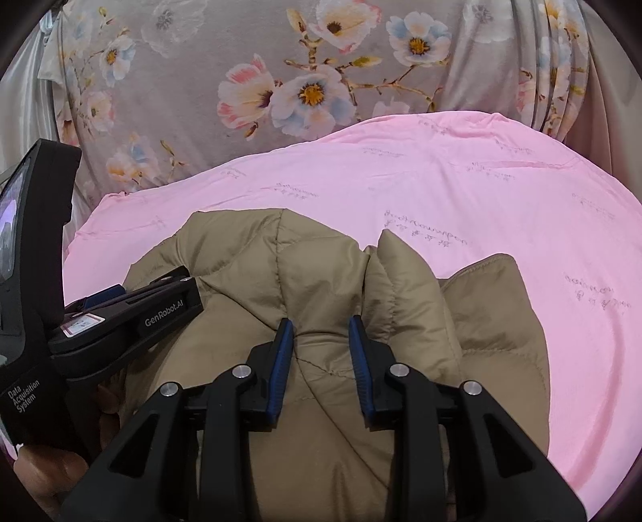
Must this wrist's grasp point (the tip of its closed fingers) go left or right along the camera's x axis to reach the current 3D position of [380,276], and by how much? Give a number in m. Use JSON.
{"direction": "right", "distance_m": 0.028}

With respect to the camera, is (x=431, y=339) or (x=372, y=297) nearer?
(x=431, y=339)

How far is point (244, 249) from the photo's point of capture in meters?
0.15

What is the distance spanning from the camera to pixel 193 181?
0.61 meters

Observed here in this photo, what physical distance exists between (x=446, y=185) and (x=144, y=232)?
0.63 meters

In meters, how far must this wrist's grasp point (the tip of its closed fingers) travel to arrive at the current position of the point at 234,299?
0.05

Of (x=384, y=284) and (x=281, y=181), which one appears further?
(x=281, y=181)

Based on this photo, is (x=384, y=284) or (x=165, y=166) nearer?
(x=384, y=284)

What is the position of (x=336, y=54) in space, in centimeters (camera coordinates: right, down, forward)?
(3.7, -49.8, 43.9)

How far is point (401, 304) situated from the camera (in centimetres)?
10.7

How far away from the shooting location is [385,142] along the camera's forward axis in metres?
0.50

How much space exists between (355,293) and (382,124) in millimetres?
581

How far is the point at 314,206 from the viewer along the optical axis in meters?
0.36

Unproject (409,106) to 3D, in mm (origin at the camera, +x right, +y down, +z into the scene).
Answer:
(236, -410, 530)

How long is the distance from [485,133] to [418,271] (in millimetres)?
583

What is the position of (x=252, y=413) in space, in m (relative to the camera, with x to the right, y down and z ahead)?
(-0.020, 0.045, 0.061)

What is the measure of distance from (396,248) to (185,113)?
0.71 meters

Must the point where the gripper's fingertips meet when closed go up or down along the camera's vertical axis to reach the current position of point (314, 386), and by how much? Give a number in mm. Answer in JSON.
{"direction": "down", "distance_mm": 19}

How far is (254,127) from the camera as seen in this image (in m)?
0.59

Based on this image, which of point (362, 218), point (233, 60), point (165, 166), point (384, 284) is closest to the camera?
point (384, 284)

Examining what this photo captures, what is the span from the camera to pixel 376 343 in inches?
3.66

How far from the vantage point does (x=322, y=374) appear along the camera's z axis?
0.337 ft

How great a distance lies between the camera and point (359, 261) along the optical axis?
12.9 cm

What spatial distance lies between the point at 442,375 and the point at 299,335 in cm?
7.0

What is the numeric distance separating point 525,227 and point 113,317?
0.35m

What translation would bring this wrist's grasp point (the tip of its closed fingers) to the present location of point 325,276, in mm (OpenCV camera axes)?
(1, -29, -8)

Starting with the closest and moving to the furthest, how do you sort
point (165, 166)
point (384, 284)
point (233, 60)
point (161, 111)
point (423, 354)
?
point (423, 354) → point (384, 284) → point (233, 60) → point (161, 111) → point (165, 166)
